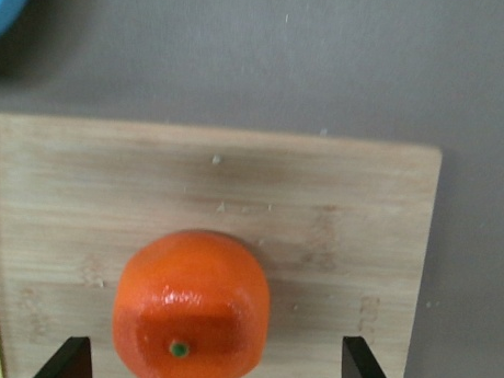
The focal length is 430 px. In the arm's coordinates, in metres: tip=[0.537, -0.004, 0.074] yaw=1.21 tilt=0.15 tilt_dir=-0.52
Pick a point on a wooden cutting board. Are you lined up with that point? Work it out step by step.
Wooden cutting board: pixel (332, 213)
Spot straight below the gripper: (220, 329)
Gap right in the image ≈ 0.055 m
Gap up in the image ≈ 0.032 m
Image right, in the arm's axes = (cos(yaw), sin(yaw)) = (cos(1.21), sin(1.21)) = (0.353, 0.936)
Image up, in the arm's axes = (-sin(yaw), cos(yaw)) = (-0.936, 0.353)
Move = gap right · image right + gap up · image up = 0.055 · (0.353, 0.936) + 0.032 · (-0.936, 0.353) = (-0.011, 0.063) m
New position = tip + move = (0.537, -0.004) + (-0.011, 0.063) = (0.526, 0.059) m
Length of the move = √((-0.011)² + 0.063²) = 0.064 m
Lined up (within 0.02 m)? 0.064 ≥ 0.02, so no
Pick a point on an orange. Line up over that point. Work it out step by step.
Orange: pixel (191, 315)
Spot straight below the gripper: (220, 329)
Gap right in the image ≈ -0.012 m
Gap up in the image ≈ 0.007 m
Image right, in the arm's axes = (cos(yaw), sin(yaw)) = (cos(1.21), sin(1.21)) = (0.353, 0.936)
Image up, in the arm's axes = (-sin(yaw), cos(yaw)) = (-0.936, 0.353)
Move = gap right · image right + gap up · image up = -0.012 · (0.353, 0.936) + 0.007 · (-0.936, 0.353) = (-0.011, -0.009) m
New position = tip + move = (0.537, -0.004) + (-0.011, -0.009) = (0.526, -0.013) m
Length of the move = √((-0.011)² + (-0.009)²) = 0.014 m
Already lined up (within 0.02 m)? 0.014 < 0.02, so yes
